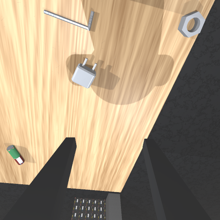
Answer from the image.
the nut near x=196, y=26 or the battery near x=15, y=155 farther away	The battery
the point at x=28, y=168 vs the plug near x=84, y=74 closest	The plug near x=84, y=74
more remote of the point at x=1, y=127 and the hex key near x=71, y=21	The point at x=1, y=127
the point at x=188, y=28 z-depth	25.0cm
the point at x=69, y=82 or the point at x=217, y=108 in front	The point at x=69, y=82
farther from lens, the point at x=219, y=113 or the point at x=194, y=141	The point at x=194, y=141
